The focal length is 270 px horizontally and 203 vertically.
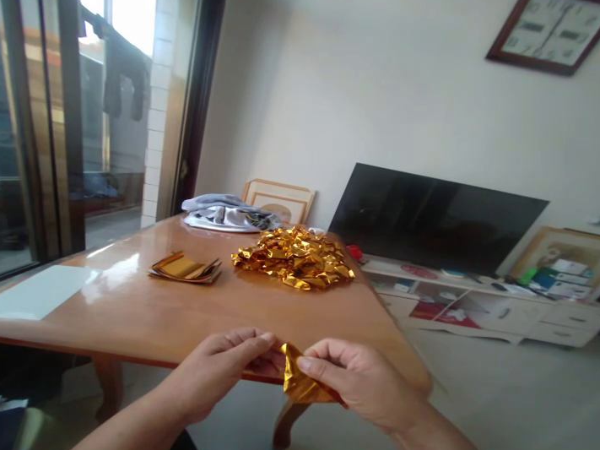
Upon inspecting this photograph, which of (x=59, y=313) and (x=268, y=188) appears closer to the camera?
(x=59, y=313)

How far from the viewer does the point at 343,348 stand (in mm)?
278

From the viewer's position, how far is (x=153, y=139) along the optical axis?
158.7 centimetres

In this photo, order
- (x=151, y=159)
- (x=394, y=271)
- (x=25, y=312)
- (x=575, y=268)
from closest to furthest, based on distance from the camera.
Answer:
(x=25, y=312), (x=151, y=159), (x=394, y=271), (x=575, y=268)

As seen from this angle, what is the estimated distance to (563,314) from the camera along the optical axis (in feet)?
6.854

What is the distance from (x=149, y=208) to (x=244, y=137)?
0.890m

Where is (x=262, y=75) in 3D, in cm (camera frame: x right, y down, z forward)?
(-23.4, -117.1, 172.7)

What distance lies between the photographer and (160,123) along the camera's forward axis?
5.067 ft

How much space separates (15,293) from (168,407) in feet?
1.515

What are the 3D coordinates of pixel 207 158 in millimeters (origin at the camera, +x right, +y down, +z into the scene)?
(-635, -595, 1869)

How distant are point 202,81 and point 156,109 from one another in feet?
1.009

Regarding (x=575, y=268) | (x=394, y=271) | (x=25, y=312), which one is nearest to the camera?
(x=25, y=312)

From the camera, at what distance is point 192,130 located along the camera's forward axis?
1.540 m

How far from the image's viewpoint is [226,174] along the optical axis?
75.63 inches

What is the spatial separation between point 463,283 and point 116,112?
3.201m

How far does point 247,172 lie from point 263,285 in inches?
58.86

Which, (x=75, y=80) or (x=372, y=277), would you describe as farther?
(x=372, y=277)

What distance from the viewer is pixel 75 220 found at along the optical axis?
2.807ft

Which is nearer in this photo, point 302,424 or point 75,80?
point 75,80

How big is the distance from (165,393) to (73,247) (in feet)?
3.134

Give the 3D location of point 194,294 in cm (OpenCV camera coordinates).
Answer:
(-23.3, 20.5, 56.1)

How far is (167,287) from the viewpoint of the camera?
564mm

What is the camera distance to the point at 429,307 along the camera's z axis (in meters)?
1.922
